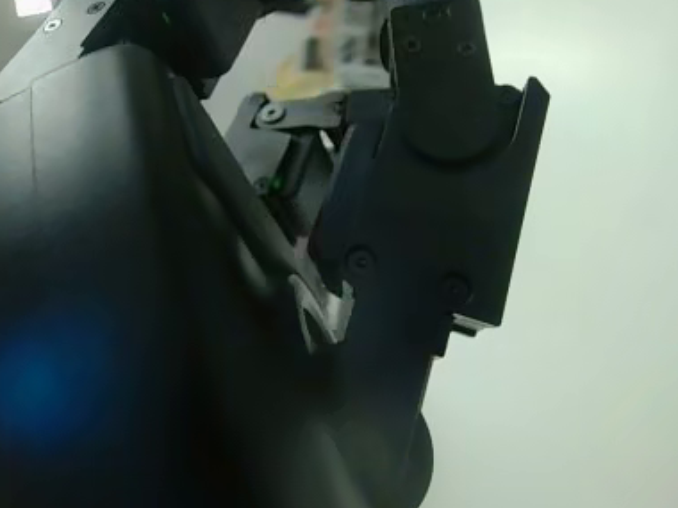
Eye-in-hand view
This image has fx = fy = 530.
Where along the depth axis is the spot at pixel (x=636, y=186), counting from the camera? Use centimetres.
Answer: 28.9cm.
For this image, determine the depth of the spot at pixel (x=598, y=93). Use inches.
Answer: 12.7in.
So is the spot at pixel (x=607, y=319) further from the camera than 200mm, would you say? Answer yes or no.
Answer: Yes.
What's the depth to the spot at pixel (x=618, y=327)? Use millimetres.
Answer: 298mm.
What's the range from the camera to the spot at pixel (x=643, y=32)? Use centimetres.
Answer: 28.8cm.
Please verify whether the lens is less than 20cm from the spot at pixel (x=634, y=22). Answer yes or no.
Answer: No.
